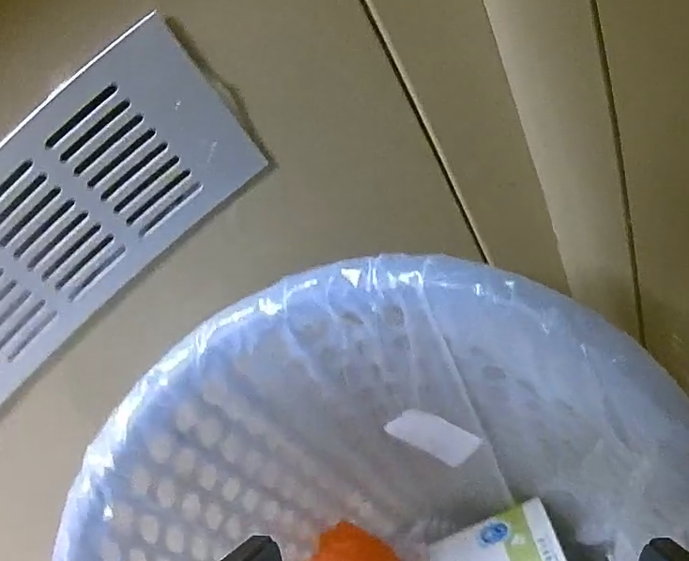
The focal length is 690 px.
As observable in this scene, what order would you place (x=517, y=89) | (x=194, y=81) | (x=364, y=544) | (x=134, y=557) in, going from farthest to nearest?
(x=364, y=544), (x=517, y=89), (x=134, y=557), (x=194, y=81)

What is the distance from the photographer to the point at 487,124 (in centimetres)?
30.6

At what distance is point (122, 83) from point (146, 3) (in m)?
0.028

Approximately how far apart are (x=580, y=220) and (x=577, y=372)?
135 mm

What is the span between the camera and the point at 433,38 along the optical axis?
0.263 m

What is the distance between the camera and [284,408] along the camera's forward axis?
11.23 inches

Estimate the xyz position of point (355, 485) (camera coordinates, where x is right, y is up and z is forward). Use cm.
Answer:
(0.4, -9.7, 32.3)

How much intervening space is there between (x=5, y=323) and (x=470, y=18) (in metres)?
0.215

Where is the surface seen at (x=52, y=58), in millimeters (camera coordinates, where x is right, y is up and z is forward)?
(-93, 71, 199)

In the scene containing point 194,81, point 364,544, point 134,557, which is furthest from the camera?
point 364,544

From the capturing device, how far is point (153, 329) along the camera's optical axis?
0.288m

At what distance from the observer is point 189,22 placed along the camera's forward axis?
21.5 centimetres

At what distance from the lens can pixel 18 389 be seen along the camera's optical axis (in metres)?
0.269

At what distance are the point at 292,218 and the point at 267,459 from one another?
103mm

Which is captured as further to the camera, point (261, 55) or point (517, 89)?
point (517, 89)

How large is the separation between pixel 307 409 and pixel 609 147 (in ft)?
0.528

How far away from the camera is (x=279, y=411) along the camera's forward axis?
28.5 cm

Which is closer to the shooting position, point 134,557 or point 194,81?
point 194,81

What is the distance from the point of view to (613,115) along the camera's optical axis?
0.229 metres

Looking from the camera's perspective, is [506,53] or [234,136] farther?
[506,53]

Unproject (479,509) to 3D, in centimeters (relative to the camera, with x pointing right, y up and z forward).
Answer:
(6.8, -11.7, 33.9)

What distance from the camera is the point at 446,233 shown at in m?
0.338

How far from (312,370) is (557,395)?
0.318ft
